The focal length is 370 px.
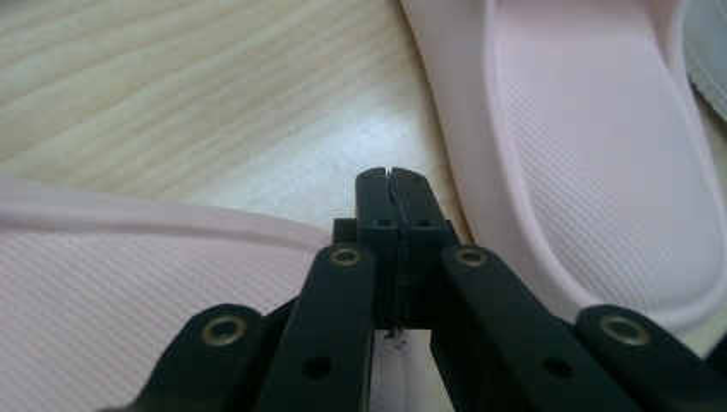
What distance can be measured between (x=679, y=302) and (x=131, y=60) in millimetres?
201

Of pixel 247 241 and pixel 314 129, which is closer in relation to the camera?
pixel 247 241

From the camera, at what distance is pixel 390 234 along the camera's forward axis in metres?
0.08

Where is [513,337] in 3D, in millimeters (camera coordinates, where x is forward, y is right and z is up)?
(56, 23, -20)

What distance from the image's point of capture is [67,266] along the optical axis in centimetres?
9.7

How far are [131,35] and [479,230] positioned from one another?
0.489ft

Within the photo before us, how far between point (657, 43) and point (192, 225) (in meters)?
0.18

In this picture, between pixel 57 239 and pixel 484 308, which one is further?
pixel 57 239

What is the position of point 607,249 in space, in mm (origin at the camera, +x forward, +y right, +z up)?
(108, 72, -13)

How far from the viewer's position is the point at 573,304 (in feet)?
0.35

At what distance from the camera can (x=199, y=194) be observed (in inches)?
4.98

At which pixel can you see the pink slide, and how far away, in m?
[129, 284], 0.098 m

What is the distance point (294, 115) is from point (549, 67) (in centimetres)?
9.3

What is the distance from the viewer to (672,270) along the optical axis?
0.11m

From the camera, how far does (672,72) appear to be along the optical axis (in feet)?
0.44

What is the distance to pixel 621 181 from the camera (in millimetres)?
116

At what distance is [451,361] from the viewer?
7.3 centimetres

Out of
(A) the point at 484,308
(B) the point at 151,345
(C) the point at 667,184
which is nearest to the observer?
(A) the point at 484,308
